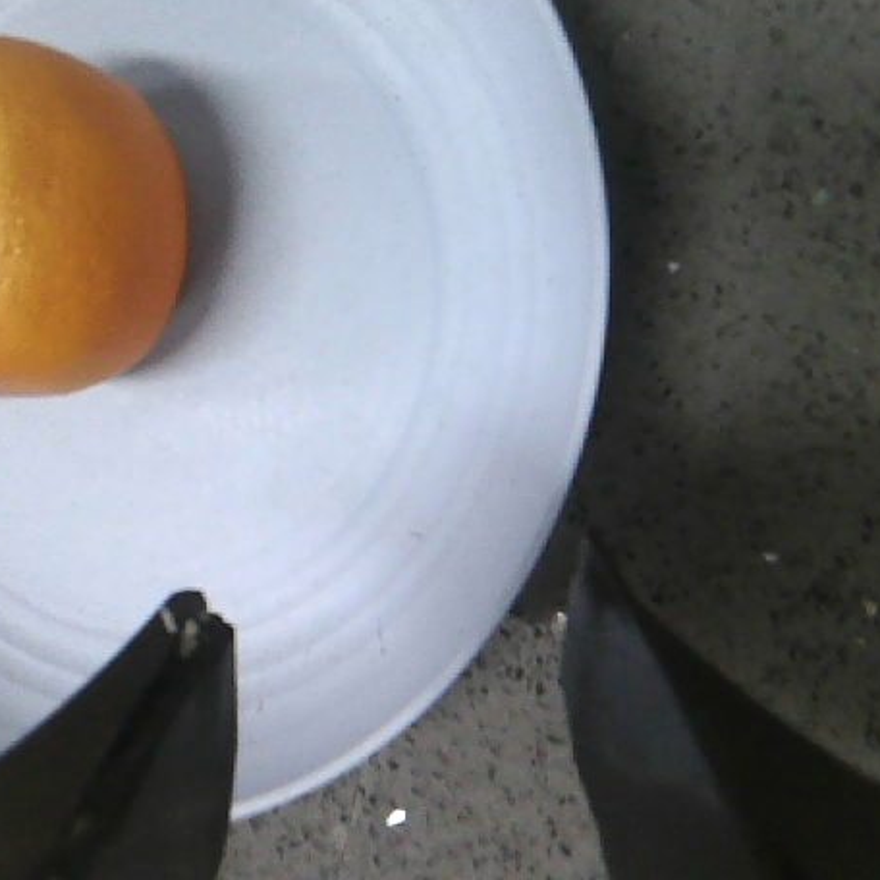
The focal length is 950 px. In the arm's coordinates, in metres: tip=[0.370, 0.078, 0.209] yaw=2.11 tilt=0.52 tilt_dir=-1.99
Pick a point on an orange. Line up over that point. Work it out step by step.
Orange: at (0, 209)
Spot straight below the gripper: (504, 584)
Error right in the image ≈ -0.083 m
Error up in the image ≈ 0.072 m
Image right, in the arm's axes = (cos(yaw), sin(yaw)) = (cos(2.11), sin(2.11)) = (-0.513, 0.858)
Image up, in the arm's axes = (-sin(yaw), cos(yaw)) = (-0.858, -0.513)
Move = error right × image right + error up × image up = -0.083 × (-0.513, 0.858) + 0.072 × (-0.858, -0.513) = (-0.019, -0.108) m
Goal = tip + move = (0.370, 0.078) + (-0.019, -0.108) = (0.351, -0.030) m
Length of the move = √((-0.019)² + (-0.108)²) = 0.110 m
Lined up before moving (within 0.02 m)? 0.110 ≥ 0.02, so no
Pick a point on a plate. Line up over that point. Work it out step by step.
Plate: at (338, 450)
Spot straight below the gripper: (504, 584)
Error right in the image ≈ -0.043 m
Error up in the image ≈ 0.026 m
Image right, in the arm's axes = (cos(yaw), sin(yaw)) = (cos(2.11), sin(2.11)) = (-0.513, 0.858)
Image up, in the arm's axes = (-sin(yaw), cos(yaw)) = (-0.858, -0.513)
Move = error right × image right + error up × image up = -0.043 × (-0.513, 0.858) + 0.026 × (-0.858, -0.513) = (0.000, -0.050) m
Goal = tip + move = (0.370, 0.078) + (0.000, -0.050) = (0.370, 0.028) m
Length of the move = √(0.000² + (-0.050)²) = 0.050 m
Lined up before moving (within 0.02 m)? 0.050 ≥ 0.02, so no
